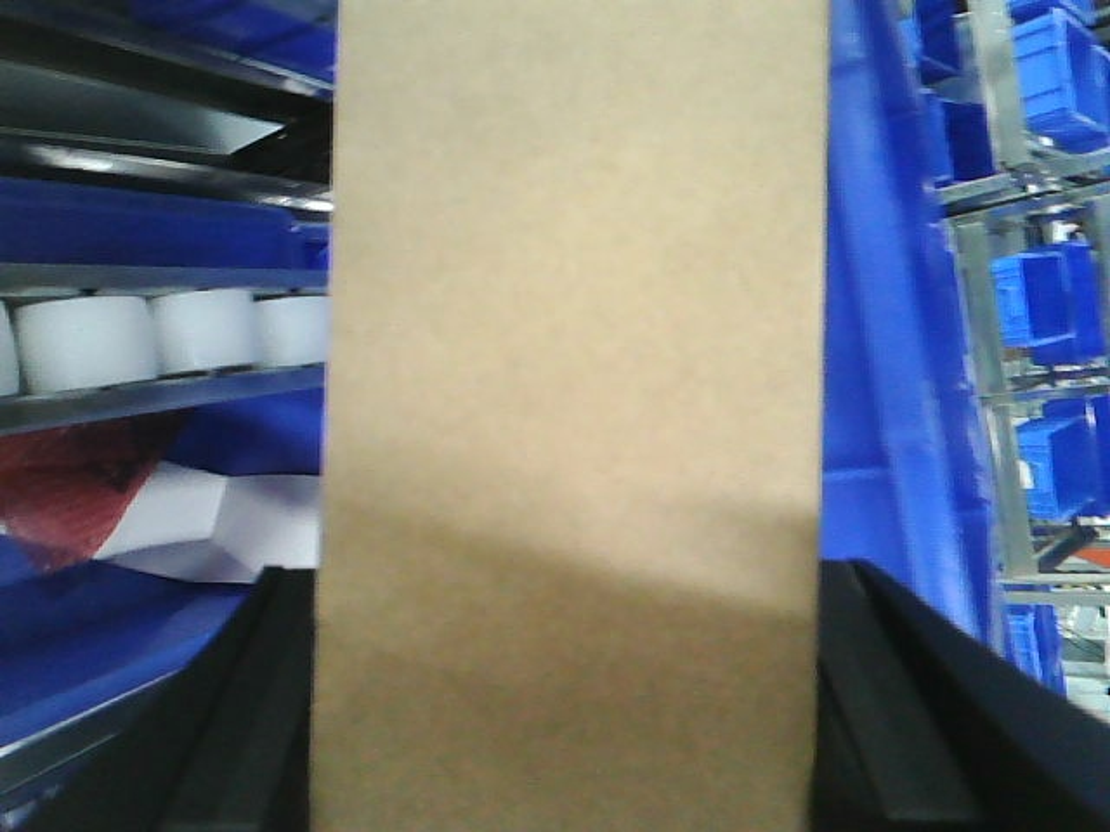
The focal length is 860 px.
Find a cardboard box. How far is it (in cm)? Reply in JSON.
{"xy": [574, 345], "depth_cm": 8.7}
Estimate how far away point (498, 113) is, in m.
0.087
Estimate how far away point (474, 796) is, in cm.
8.6
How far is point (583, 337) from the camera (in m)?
0.087
